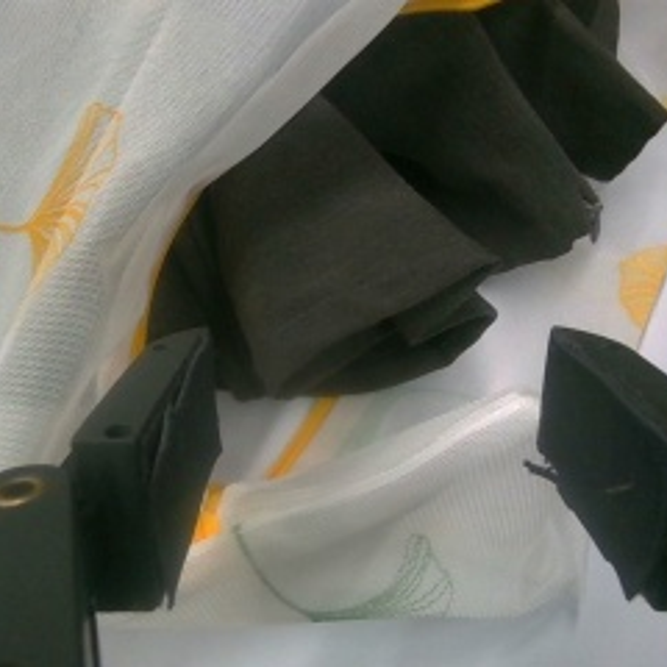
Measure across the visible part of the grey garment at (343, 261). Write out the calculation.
Actual size ≈ 8.4 cm
Endpoints: (229, 384), (411, 189)
Size in the image = √((411 - 229)² + (384 - 189)²) = 267 px
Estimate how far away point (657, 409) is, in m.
0.07
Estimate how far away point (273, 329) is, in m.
0.17
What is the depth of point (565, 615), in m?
0.17
